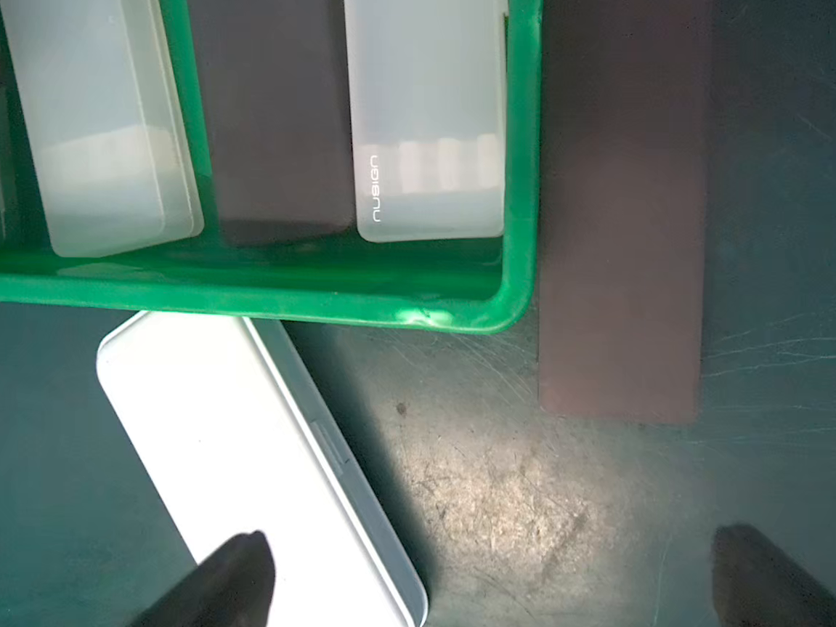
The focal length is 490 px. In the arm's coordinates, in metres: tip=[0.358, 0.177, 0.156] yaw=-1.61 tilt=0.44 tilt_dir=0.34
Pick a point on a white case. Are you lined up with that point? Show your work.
White case: pixel (204, 380)
Going straight down, the gripper lands at: (532, 403)
Gap right in the image ≈ -0.159 m
Gap up in the image ≈ 0.002 m
Image right, in the arm's axes = (cos(yaw), sin(yaw)) = (cos(-1.61), sin(-1.61)) = (-0.039, -0.999)
Image up, in the arm's axes = (-sin(yaw), cos(yaw)) = (0.999, -0.039)
Move = gap right · image right + gap up · image up = -0.159 · (-0.039, -0.999) + 0.002 · (0.999, -0.039) = (0.008, 0.159) m
Target = tip + move = (0.358, 0.177) + (0.008, 0.159) = (0.366, 0.336) m
Distance to move = √(0.008² + 0.159²) = 0.159 m
Lined up (within 0.02 m)? 0.159 ≥ 0.02, so no
